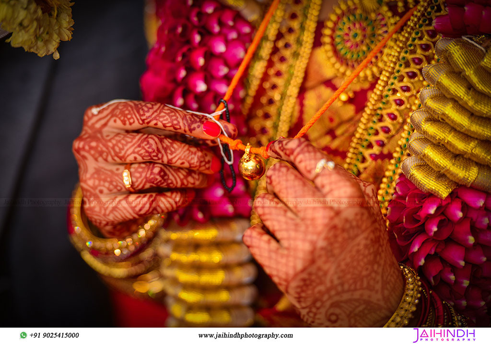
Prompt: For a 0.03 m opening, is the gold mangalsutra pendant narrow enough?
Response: Yes

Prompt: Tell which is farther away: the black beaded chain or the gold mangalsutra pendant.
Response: The black beaded chain

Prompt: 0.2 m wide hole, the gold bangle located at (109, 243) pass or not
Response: Yes

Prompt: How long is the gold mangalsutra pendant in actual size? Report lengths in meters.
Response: 0.024 m

